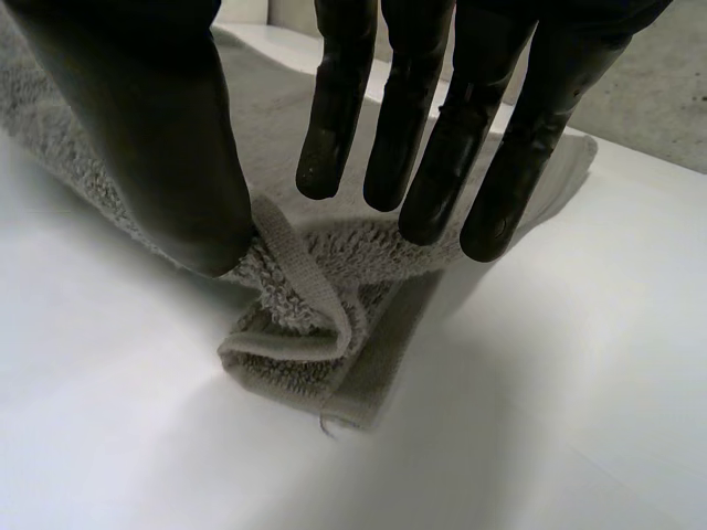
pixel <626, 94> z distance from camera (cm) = 55.1
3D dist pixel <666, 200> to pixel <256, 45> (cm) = 60.0
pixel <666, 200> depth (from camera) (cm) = 41.6
